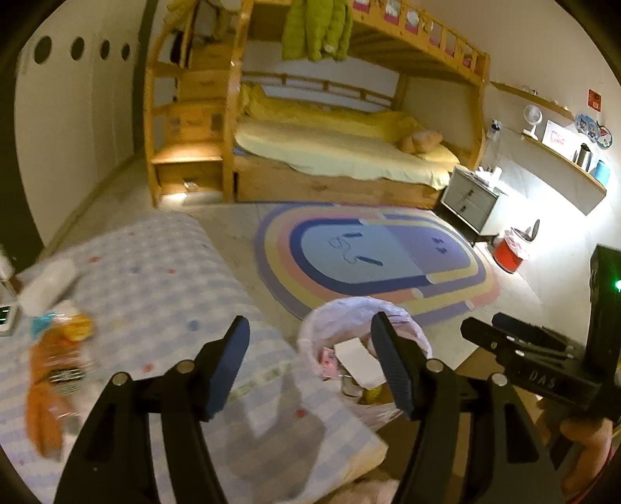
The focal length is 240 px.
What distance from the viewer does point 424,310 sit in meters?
0.891

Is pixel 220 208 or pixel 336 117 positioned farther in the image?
pixel 336 117

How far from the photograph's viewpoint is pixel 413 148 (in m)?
1.761

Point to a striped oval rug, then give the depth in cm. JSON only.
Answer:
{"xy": [368, 256], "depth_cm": 110.9}

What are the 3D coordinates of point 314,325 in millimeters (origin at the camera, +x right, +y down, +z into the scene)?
(11, 124, 456)

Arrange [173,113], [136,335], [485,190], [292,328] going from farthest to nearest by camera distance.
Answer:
[485,190] > [173,113] > [292,328] > [136,335]

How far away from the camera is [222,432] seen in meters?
0.154

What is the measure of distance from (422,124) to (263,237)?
2230mm

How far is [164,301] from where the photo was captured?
243mm

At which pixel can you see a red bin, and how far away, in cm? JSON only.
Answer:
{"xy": [510, 252], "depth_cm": 120.5}

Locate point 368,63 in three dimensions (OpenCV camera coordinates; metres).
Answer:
(0.669, -2.277, 1.961)

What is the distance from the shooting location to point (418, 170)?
142.9 centimetres

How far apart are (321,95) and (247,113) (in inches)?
39.57

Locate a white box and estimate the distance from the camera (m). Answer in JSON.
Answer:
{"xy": [359, 362], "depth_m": 0.509}

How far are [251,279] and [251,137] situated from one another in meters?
0.722

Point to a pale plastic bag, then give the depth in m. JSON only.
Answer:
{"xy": [333, 314], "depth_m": 0.500}

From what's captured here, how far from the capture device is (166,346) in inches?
7.99

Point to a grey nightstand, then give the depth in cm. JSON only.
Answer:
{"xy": [469, 197], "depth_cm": 135.8}

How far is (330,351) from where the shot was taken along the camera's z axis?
540 mm

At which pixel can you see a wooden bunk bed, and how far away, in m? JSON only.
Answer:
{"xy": [330, 147], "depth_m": 1.237}

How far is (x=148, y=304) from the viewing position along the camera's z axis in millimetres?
234

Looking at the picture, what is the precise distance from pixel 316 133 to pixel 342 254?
965 millimetres
